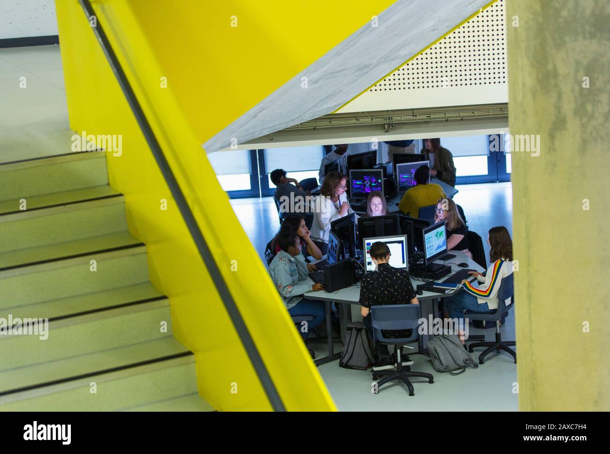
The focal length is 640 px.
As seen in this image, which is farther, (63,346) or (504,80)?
(504,80)

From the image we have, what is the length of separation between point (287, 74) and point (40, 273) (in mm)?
1450

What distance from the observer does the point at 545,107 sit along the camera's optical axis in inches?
99.7

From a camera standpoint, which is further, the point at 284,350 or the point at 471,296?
the point at 471,296

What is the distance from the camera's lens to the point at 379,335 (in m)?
6.04

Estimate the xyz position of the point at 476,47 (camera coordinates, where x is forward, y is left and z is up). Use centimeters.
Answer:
(525, -141, 147)

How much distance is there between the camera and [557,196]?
2.62 metres

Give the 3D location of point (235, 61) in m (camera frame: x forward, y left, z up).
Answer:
(3.27, 0.36, 0.85)

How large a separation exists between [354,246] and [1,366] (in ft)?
17.1

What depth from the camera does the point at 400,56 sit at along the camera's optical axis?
4145mm

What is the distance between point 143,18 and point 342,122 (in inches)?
121

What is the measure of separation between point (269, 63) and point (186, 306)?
1280 mm

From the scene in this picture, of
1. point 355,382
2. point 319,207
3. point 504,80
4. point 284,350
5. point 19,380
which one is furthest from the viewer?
point 319,207

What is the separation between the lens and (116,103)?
2934mm

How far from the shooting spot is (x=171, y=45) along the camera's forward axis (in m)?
3.42

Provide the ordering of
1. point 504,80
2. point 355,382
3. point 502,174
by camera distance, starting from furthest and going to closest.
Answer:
point 502,174, point 355,382, point 504,80

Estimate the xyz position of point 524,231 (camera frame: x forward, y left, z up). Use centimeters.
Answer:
(279, -96, -2)

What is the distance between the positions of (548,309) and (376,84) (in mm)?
2921

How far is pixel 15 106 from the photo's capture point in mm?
4680

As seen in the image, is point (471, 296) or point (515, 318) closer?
point (515, 318)

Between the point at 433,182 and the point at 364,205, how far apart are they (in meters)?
1.80

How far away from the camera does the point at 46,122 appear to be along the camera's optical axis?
414cm

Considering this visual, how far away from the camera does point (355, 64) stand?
3500 millimetres
